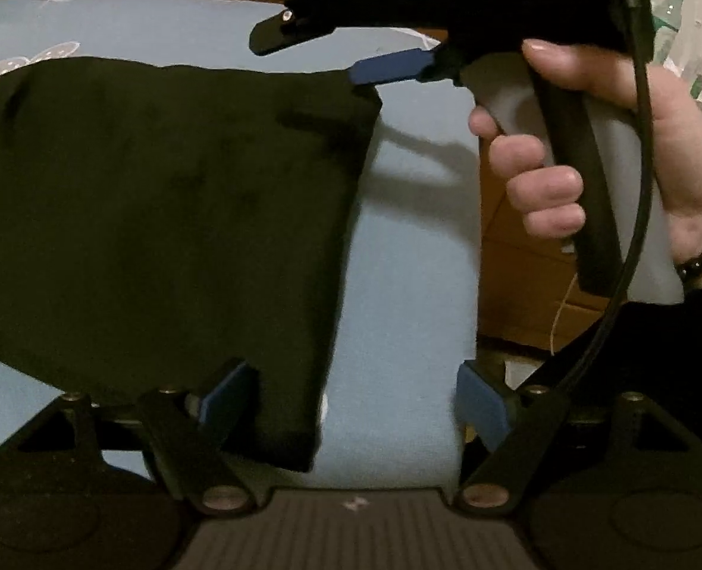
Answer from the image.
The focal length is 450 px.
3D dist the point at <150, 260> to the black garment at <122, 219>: 2.6 centimeters
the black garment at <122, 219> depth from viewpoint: 17.3 centimeters
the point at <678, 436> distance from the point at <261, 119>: 25.0 centimeters
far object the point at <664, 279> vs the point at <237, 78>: The point at <237, 78>
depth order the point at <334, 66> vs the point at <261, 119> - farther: The point at <334, 66>
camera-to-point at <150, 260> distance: 16.7 centimeters
